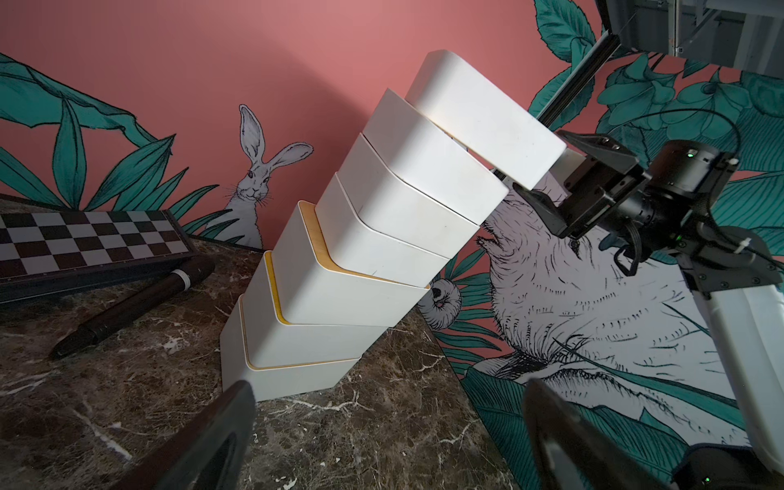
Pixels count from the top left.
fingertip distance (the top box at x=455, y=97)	0.25m.
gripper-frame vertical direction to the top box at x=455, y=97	Up.
